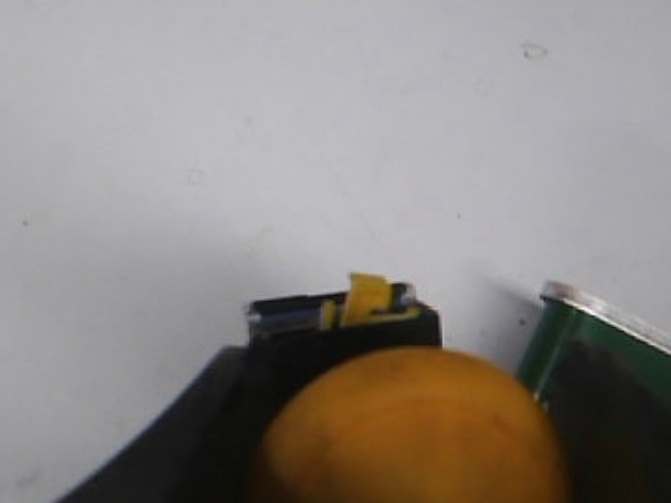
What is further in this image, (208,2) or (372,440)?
(208,2)

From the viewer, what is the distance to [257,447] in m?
0.11

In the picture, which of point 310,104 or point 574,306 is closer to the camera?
point 574,306

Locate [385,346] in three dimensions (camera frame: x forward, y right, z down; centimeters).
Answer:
(14.3, 0.8, 1.5)

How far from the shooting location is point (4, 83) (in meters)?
0.31

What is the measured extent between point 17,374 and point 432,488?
233mm

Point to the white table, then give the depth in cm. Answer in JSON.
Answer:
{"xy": [280, 36], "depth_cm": 32.0}

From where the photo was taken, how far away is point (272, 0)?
0.32 meters

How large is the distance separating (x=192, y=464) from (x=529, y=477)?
0.04 m

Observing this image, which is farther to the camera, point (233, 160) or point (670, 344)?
point (233, 160)

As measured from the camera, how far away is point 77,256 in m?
0.31

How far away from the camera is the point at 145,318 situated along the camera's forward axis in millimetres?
310

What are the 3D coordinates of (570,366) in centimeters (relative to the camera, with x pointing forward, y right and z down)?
(12.0, 3.1, 1.5)

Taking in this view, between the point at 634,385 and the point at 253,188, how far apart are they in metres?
0.22

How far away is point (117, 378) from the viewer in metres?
0.31

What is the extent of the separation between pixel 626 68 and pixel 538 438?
25.6 cm

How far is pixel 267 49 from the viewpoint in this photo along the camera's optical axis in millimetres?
319

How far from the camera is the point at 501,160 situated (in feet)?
1.06
